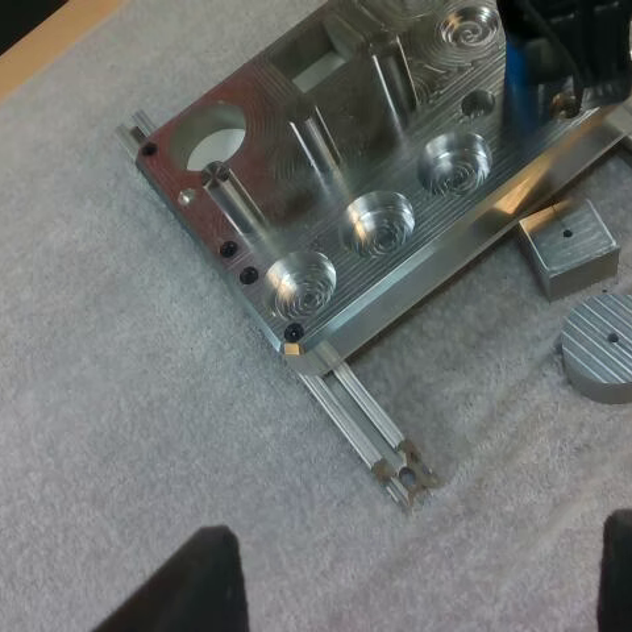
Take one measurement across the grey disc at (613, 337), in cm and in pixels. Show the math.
True size ≈ 5.4 cm
Opposite edges: (613, 295), (613, 403)
Size in the image = 403 − 295 = 108 px
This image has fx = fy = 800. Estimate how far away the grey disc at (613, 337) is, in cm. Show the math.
Depth = focal length × true size / size in the image = 800 × 5.4 / 108 = 40.0 cm
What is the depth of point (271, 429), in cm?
44.8
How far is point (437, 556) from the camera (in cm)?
39.9
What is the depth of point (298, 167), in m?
0.45
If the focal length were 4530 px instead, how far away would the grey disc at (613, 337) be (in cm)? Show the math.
Depth = focal length × true size / size in the image = 4530 × 5.4 / 108 = 226.5 cm
